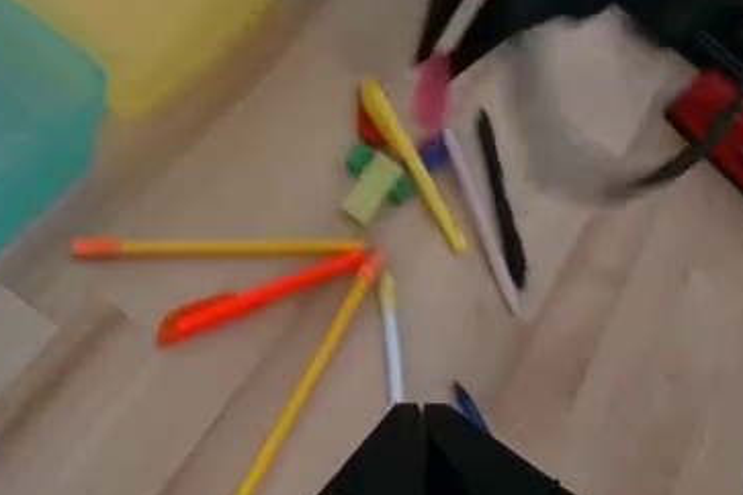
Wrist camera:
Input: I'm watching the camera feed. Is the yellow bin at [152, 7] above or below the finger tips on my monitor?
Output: above
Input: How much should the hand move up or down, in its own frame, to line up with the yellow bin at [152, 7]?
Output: 10.3 centimetres up
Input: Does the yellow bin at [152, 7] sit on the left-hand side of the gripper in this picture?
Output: yes
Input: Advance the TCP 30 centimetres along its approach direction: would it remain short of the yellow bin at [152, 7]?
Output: yes
